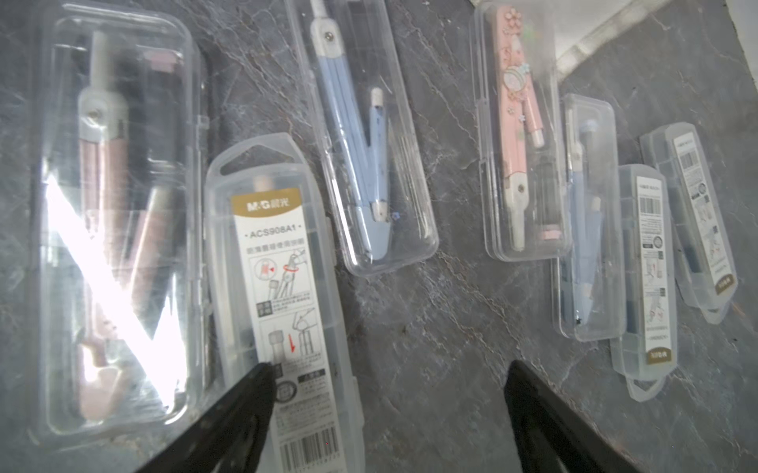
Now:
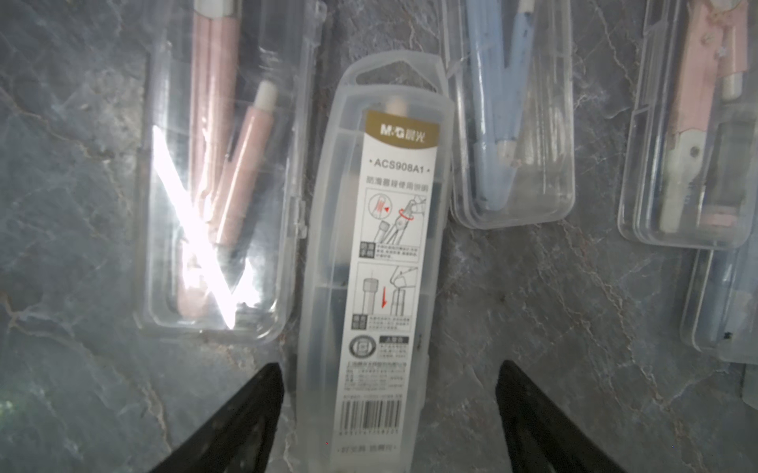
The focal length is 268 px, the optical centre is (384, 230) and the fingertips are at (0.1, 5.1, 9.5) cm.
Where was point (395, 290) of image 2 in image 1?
[300, 333]
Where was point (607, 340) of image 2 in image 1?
[499, 345]
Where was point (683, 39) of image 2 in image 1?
[497, 110]
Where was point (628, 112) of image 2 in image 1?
[476, 162]
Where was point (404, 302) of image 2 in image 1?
[311, 341]
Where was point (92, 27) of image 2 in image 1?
out of view
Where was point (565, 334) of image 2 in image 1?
[463, 348]
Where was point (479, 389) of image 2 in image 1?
[397, 417]
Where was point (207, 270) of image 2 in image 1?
[110, 368]
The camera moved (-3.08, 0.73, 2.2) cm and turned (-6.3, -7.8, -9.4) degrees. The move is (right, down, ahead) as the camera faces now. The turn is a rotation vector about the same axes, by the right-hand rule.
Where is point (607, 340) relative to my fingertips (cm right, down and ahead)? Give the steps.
Match in image 1: (499, 345)
Lens distortion: small
With the camera's turn undone = (499, 345) rotated by (6.3, 7.8, 9.4) degrees = (520, 338)
Parallax in x = 520 − 607 = -87 px
Pixels from centre = 520 − 384 = 136 px
Depth = (focal length × move right − pixels from centre × move ahead) ÷ parallax = (268 × (-3.08) − 136 × 2.2) ÷ (-87) = (-825.44 − 299.2) ÷ (-87) = -1124.64 ÷ (-87) = 12.9 cm
Right of the camera ≈ 10.8 cm
Down from the camera ≈ 5.0 cm
From the fingertips = (right, down, depth) − fingertips = (10.8, 5.0, 12.9) − (0.1, 5.1, 9.5) = (10.7, -0.1, 3.4) cm
Between the fingers? no
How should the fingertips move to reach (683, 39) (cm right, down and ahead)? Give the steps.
Match in image 1: (497, 110)
Lens distortion: small
With the camera's turn undone = (497, 110) rotated by (6.3, 7.8, 9.4) degrees = (575, 88)
Parallax in x = 575 − 683 = -108 px
Pixels from centre = 575 − 384 = 191 px
Depth = (focal length × move right − pixels from centre × move ahead) ÷ parallax = (268 × (-3.08) − 191 × 2.2) ÷ (-108) = (-825.44 − 420.2) ÷ (-108) = -1245.64 ÷ (-108) = 11.5 cm
Right of the camera ≈ 13.0 cm
Down from the camera ≈ -7.7 cm
From the fingertips = (right, down, depth) − fingertips = (13.0, -7.7, 11.5) − (0.1, 5.1, 9.5) = (12.9, -12.8, 2.0) cm
Between the fingers? no
